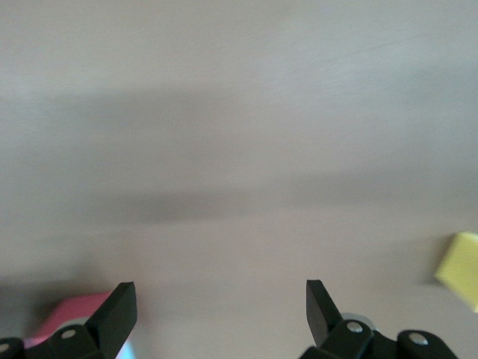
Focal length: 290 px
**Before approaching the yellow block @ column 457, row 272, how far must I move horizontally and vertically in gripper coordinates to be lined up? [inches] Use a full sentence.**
It's 9.9 inches right and 2.3 inches down in the gripper's frame.

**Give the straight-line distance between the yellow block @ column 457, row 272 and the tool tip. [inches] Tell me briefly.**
Around 11.7 inches to the yellow block @ column 457, row 272.

